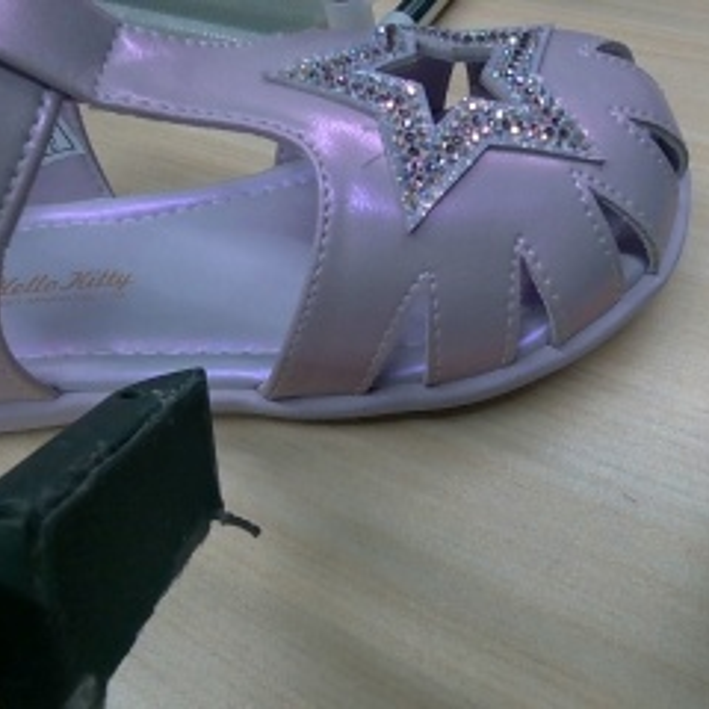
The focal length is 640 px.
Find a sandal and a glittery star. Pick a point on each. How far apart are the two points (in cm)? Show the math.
Sandal: pixel (382, 279), depth ≈ 9.7 cm
Glittery star: pixel (512, 116), depth ≈ 10.1 cm
Offset across the image ≈ 3.3 cm
Depth offset = 10.1 - 9.7 = 0.4 cm
Total distance = √(offset across the image² + depth offset²) = √(3.3² + 0.4²) = 3.3 cm
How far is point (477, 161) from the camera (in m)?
0.10
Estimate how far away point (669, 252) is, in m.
0.12
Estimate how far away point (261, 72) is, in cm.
9.8
